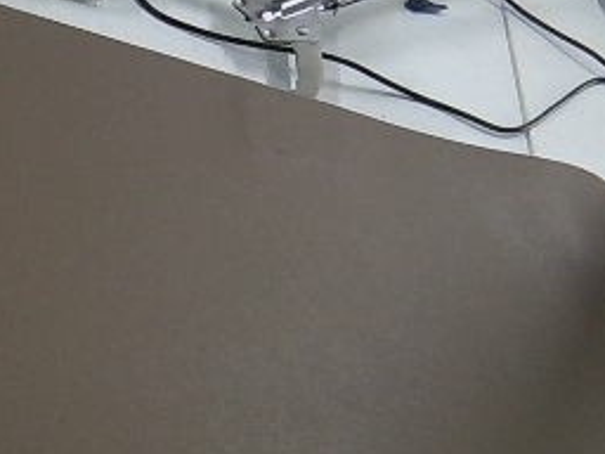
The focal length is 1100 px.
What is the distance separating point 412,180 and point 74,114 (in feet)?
0.419

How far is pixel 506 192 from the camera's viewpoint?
0.434m

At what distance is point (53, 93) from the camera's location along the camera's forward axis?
1.219 ft

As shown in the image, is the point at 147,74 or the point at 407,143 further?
the point at 407,143

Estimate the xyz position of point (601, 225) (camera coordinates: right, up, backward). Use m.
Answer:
(0.114, 0.000, -0.442)

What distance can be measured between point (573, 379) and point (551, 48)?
1.280 feet

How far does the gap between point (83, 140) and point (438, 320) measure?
0.435 ft

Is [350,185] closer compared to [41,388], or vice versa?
[41,388]

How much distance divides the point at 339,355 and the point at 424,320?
0.129 feet

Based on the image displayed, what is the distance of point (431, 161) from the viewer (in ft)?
1.404

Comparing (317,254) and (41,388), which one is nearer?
(41,388)

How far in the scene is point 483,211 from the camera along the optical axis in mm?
421

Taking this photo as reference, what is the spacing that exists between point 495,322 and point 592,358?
37mm

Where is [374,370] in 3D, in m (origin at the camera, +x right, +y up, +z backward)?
(0.023, -0.045, -0.349)

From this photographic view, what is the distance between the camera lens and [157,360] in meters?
0.317

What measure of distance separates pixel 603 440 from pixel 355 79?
308 millimetres

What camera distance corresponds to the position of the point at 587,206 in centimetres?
44.6

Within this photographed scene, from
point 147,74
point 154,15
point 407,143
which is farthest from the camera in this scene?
point 154,15

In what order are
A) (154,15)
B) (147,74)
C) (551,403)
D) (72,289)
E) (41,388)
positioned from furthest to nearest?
(154,15)
(147,74)
(551,403)
(72,289)
(41,388)

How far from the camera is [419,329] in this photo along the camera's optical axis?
0.368 metres

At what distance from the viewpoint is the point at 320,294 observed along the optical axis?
1.185 ft

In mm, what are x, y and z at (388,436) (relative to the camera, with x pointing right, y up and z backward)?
(26, -63, -334)

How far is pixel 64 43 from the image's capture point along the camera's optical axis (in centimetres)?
38.9
